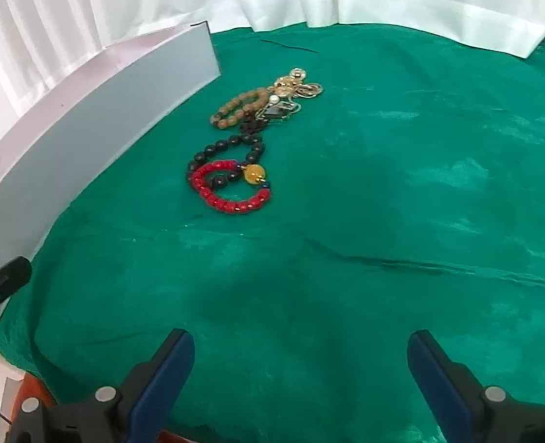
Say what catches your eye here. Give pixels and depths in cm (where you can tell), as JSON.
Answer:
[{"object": "red bead bracelet", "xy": [229, 188]}, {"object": "green cloth", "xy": [450, 203], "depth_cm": 19.3}]

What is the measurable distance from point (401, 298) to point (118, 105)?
358 millimetres

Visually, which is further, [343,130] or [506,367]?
[343,130]

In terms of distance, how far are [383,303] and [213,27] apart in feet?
2.357

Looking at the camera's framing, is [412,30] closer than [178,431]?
No

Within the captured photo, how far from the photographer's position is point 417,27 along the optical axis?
459mm

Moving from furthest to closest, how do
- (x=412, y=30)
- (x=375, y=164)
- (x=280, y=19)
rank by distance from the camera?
(x=280, y=19) → (x=412, y=30) → (x=375, y=164)

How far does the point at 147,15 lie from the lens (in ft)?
1.927

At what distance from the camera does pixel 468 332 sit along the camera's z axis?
127 mm

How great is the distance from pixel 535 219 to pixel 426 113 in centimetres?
15.9

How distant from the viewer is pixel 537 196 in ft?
0.585

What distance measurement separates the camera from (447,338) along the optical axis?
0.128m

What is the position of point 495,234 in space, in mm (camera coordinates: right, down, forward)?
(157, 6, 168)

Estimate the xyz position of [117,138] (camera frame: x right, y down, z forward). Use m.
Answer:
(-0.196, -0.105, 0.327)

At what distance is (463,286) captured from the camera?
148 millimetres

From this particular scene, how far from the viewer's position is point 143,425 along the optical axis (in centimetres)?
6.1

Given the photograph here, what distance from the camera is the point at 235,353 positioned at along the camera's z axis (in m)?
0.154

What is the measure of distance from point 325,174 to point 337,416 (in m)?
0.178
